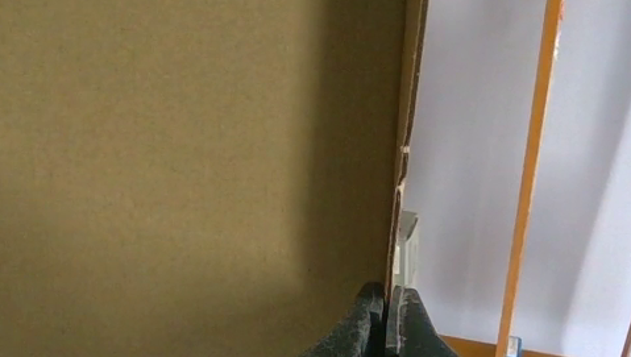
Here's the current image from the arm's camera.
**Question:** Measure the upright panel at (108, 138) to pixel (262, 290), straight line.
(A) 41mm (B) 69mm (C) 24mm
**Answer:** B

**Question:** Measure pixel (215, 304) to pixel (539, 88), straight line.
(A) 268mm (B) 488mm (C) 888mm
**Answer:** A

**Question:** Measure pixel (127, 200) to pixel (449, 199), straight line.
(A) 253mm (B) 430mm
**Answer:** B

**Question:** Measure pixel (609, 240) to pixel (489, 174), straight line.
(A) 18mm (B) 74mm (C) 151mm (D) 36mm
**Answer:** C

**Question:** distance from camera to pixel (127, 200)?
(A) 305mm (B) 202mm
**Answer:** B

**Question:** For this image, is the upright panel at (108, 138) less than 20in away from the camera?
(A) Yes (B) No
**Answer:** A

